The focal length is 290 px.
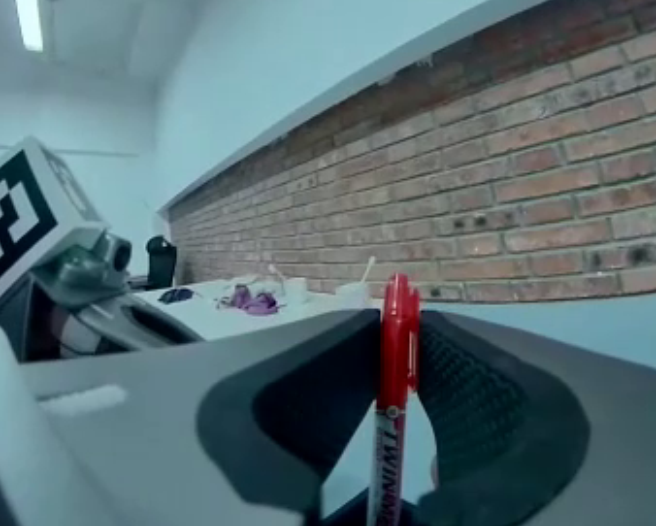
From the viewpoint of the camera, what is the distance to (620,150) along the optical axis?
1.152 feet

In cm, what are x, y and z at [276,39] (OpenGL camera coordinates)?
(-24.0, 81.7, -92.0)

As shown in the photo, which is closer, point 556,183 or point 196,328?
point 556,183

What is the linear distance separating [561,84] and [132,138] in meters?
3.876

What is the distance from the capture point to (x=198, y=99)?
5.511 feet

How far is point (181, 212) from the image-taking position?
2744mm

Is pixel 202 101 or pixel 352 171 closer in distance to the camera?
pixel 352 171

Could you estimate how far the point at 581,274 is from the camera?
47.3 centimetres

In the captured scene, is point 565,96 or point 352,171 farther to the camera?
point 352,171

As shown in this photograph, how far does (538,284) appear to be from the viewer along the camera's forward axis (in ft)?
1.803

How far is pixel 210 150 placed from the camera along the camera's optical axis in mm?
1547

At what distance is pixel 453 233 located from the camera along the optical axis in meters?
0.687

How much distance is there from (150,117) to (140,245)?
144.5 centimetres

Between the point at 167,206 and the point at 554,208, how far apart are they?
121.82 inches

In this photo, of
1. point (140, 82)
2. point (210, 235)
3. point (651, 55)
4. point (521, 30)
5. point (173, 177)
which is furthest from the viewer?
point (140, 82)

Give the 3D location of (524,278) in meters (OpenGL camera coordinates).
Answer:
(0.426, -0.057, -0.572)

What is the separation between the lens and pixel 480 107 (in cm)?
54.8

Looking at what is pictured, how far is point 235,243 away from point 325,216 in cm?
86.7

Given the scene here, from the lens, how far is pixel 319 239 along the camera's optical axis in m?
1.113

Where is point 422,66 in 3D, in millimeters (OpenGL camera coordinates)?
(236, 515, -633)

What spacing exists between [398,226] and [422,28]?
52.7 centimetres

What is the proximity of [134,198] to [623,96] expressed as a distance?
12.762ft

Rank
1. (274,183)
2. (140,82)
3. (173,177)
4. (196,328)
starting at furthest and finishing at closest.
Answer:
(140,82), (173,177), (274,183), (196,328)
